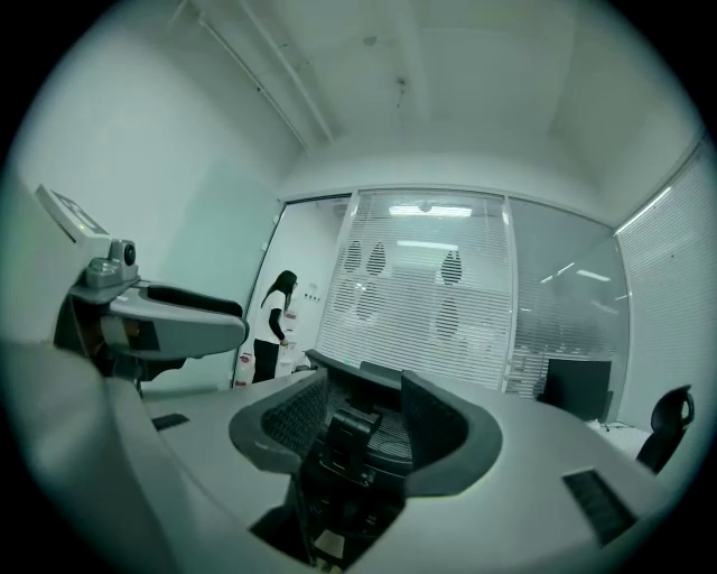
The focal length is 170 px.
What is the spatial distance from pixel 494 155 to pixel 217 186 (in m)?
2.500

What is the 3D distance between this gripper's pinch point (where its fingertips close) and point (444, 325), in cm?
99.9

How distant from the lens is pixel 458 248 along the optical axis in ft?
3.378

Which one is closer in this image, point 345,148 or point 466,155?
point 466,155

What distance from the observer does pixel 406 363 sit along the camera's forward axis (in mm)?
966

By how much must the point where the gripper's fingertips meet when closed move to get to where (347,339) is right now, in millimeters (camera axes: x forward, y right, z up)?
(1016, -94, -293)

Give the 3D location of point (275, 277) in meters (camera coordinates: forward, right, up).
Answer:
(1.742, -0.967, 0.120)

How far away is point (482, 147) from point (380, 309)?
5.644 ft

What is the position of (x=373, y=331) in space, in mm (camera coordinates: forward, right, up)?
(1088, 71, -282)

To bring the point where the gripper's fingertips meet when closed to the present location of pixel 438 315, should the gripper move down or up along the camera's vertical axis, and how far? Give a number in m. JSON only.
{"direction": "down", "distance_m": 0.114}

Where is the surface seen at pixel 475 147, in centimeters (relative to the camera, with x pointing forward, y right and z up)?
(109.6, 102.1, 127.6)

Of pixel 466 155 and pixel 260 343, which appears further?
pixel 260 343

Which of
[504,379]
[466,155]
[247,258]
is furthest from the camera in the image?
[247,258]

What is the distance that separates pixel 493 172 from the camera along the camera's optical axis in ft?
3.274

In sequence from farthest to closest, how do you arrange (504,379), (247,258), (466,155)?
(247,258)
(466,155)
(504,379)

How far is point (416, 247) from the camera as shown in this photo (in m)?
1.135

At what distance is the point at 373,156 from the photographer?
142.2 centimetres

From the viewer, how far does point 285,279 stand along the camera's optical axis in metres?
1.636

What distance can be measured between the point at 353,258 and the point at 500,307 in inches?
41.49

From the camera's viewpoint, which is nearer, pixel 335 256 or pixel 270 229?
pixel 335 256

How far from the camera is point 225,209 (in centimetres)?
125.0

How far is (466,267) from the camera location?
987 mm

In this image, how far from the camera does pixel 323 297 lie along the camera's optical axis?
1259 millimetres

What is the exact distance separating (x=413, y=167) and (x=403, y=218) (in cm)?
51.4

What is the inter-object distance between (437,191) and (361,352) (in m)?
1.301

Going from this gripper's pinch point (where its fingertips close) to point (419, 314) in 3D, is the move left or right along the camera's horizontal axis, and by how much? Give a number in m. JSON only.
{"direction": "right", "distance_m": 0.362}

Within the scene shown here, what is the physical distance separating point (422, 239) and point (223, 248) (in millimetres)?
1718
